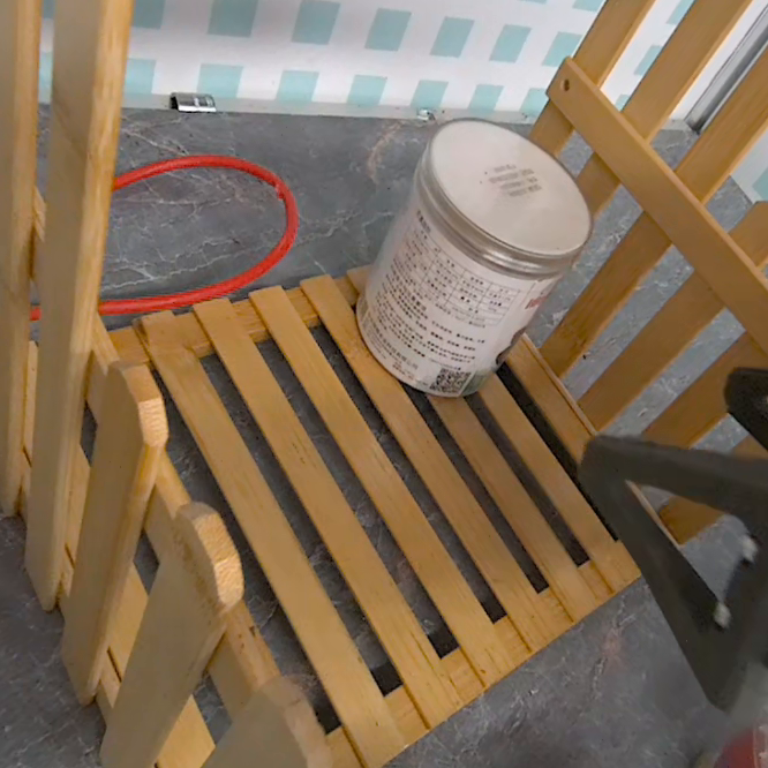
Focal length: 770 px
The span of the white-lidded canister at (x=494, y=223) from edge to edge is 76 mm.
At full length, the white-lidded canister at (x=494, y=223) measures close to 126 mm.
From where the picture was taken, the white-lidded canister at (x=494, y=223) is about 335 mm away.
